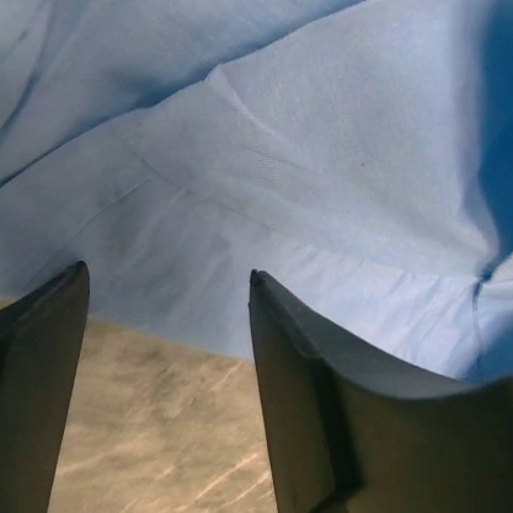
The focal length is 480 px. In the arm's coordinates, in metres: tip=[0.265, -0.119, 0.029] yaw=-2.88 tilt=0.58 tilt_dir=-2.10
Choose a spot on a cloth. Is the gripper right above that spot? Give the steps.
Cloth: at (334, 107)
Spot straight below the gripper: (155, 261)
Error right in the image ~ 0.056 m
Error up in the image ~ 0.047 m
Image right, in the arm's axes = (cos(yaw), sin(yaw)) = (cos(-2.88), sin(-2.88)) = (-0.966, -0.259)
Image up, in the arm's axes = (-sin(yaw), cos(yaw)) = (0.259, -0.966)
Move = error right * image right + error up * image up = 0.056 * (-0.966, -0.259) + 0.047 * (0.259, -0.966) = (-0.042, -0.060) m
Target = tip + move = (0.265, -0.119) + (-0.042, -0.060) = (0.223, -0.179) m
Distance to move = sqrt((-0.042)**2 + (-0.060)**2) = 0.073 m
Lined up (within 0.02 m)? 0.073 >= 0.02, so no
